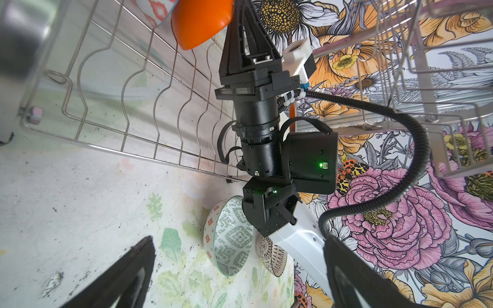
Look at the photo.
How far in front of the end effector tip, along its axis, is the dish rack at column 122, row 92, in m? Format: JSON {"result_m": 0.164}
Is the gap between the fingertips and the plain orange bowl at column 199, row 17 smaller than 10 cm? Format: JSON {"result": false}
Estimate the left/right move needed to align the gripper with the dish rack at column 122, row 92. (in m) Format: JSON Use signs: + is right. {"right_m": -0.145}
